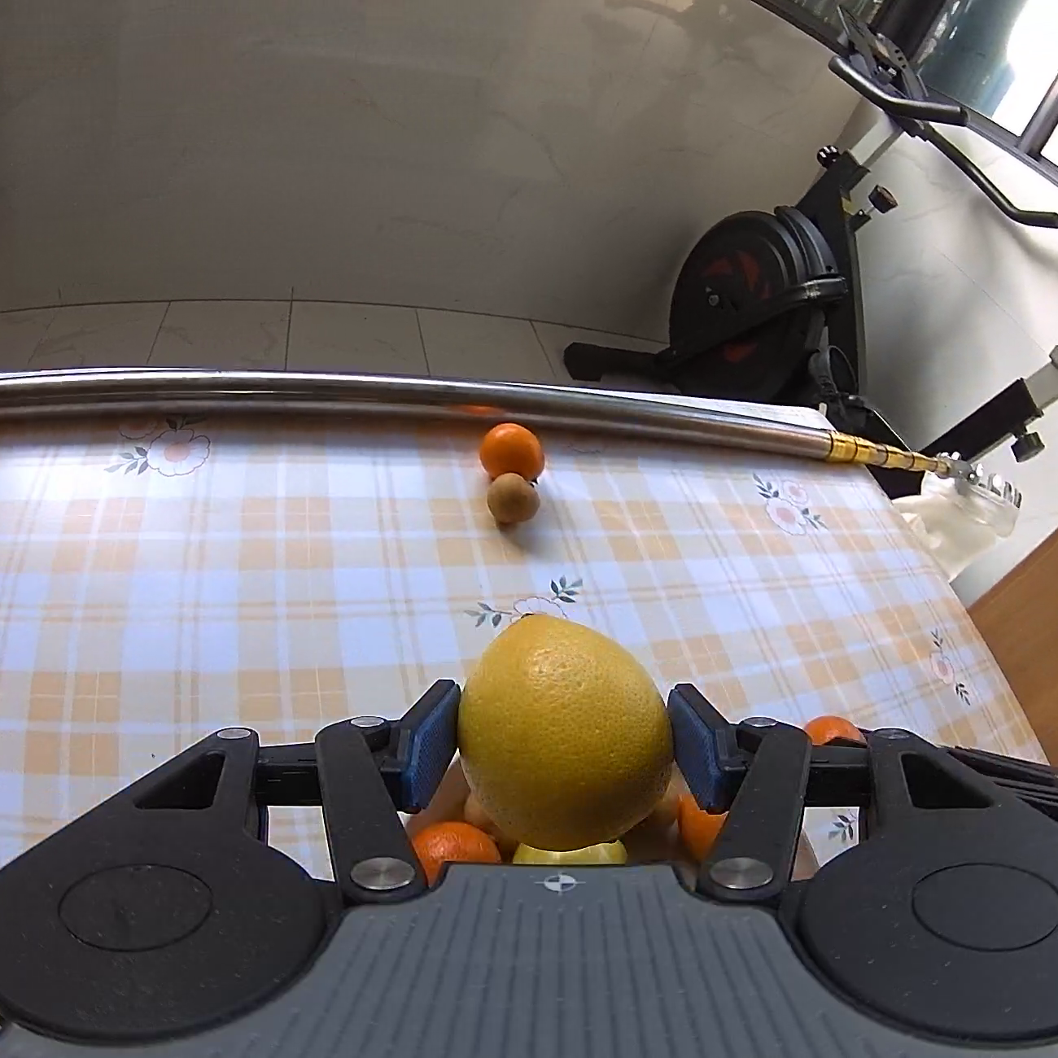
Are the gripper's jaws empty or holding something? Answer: The jaws are holding something between their two pads.
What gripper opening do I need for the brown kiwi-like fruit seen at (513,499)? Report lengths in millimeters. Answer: 28
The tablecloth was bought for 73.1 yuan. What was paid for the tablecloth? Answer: The tablecloth cost 73.1 yuan.
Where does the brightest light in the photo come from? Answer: The window at the top right.
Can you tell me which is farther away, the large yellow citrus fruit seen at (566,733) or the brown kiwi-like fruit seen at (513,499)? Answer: brown kiwi-like fruit
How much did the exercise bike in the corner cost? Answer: The photo doesn't show what the exercise bike cost, so I can't tell.
